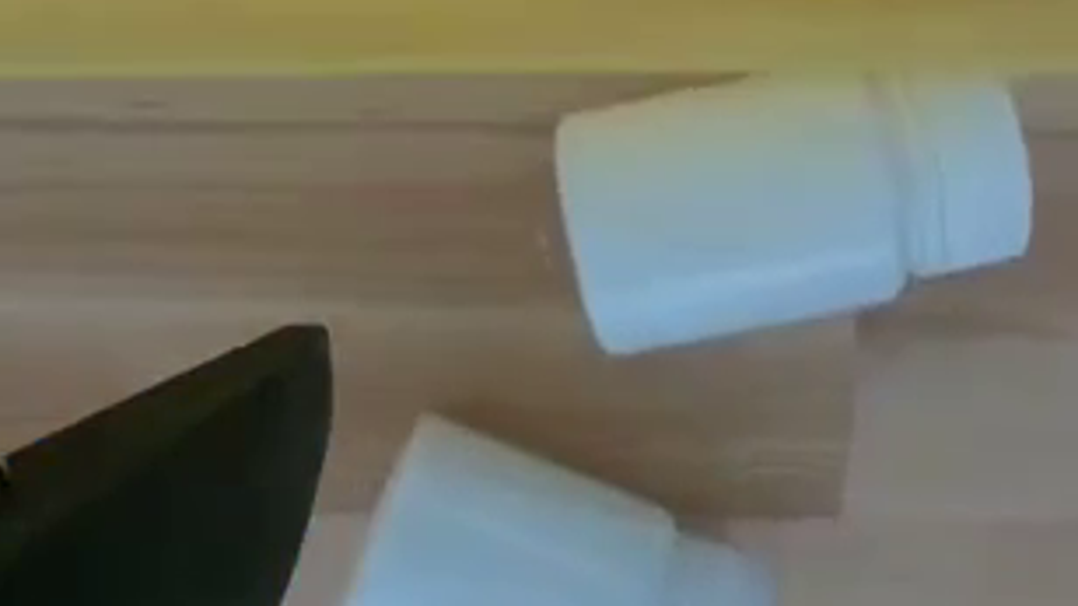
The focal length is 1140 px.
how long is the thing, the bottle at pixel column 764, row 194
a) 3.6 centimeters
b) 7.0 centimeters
b
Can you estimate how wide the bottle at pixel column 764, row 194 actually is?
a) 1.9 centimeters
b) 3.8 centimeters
b
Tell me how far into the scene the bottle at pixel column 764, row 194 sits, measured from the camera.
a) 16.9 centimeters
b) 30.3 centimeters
a
